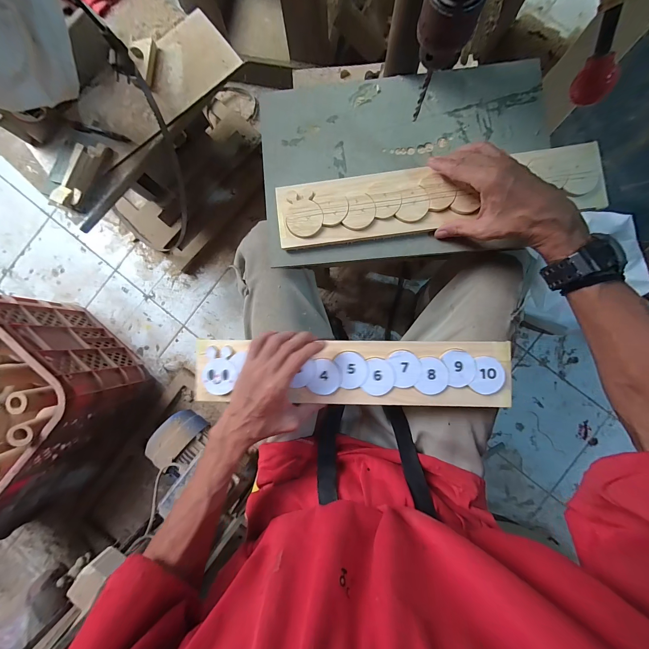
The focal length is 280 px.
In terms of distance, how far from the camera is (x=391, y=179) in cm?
35.4

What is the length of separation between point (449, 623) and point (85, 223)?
0.793 meters

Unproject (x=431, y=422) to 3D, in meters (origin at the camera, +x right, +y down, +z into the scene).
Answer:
(0.149, 0.136, 0.394)

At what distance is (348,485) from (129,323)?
0.909 m

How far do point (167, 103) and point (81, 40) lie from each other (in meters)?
0.174

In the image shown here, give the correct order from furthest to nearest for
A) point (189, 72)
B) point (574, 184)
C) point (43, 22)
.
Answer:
point (189, 72) → point (43, 22) → point (574, 184)

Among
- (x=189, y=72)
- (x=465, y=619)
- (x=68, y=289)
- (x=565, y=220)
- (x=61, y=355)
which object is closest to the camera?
(x=465, y=619)

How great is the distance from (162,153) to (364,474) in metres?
0.785

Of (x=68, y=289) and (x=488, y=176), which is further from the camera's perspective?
(x=68, y=289)

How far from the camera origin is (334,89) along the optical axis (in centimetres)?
38.2

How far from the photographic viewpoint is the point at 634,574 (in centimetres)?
21.2

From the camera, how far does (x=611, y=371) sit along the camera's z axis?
0.891 ft

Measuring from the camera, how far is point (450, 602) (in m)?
0.212

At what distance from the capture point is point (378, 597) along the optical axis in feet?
0.670

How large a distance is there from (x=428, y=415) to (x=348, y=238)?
26.6 centimetres

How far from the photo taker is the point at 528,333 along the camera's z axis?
86.3cm

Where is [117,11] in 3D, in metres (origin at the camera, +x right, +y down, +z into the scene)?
(-0.423, -0.640, 0.582)

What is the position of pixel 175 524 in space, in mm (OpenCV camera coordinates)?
(-158, 212, 301)

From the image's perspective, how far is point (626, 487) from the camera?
0.738 feet

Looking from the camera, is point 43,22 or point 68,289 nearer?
point 43,22

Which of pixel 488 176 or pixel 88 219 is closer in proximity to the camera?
pixel 488 176

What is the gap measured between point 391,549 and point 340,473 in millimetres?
141

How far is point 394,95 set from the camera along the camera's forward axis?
37.7cm
